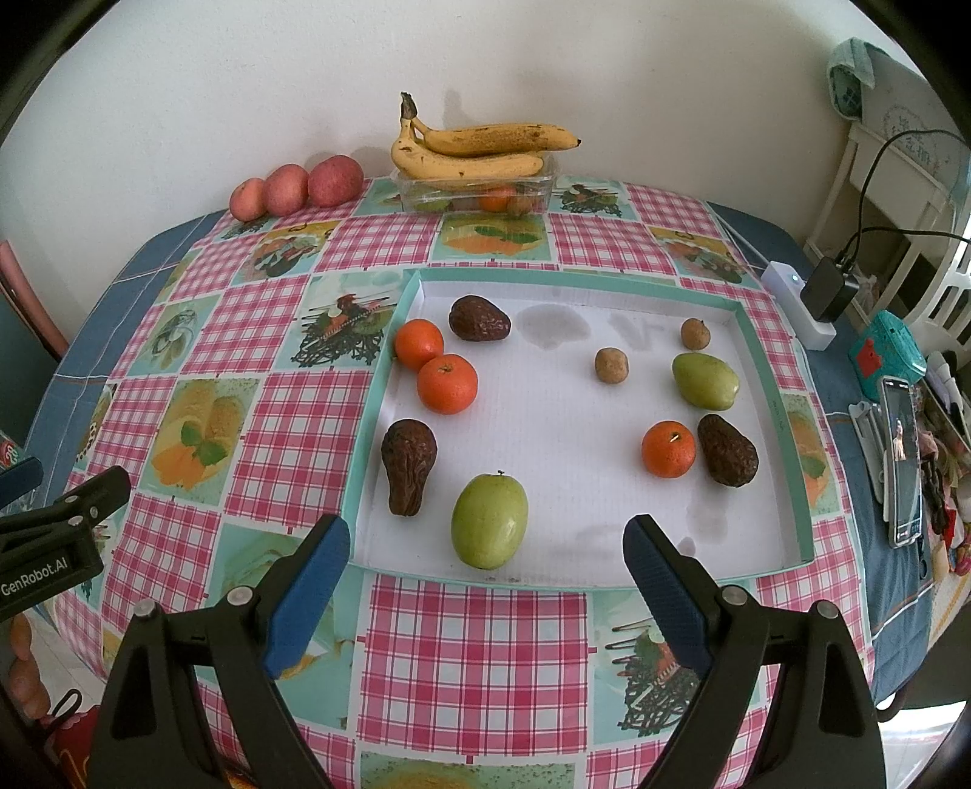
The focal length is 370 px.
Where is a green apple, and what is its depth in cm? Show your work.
Position in the image: (490, 513)
Edge pixels: (474, 566), (504, 475)
Span in pixels = √((504 − 474)² + (566 − 475)²) = 96 px
Real span ≈ 4.9 cm
Depth = focal length × real span ÷ span in pixels = 370 × 4.9 ÷ 96 = 18.9 cm
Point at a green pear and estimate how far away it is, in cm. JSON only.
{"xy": [706, 382], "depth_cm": 21.8}
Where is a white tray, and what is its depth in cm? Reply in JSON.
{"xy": [541, 420], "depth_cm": 24.0}
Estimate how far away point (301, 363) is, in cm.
27.5
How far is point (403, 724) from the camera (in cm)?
14.4
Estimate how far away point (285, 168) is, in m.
0.377
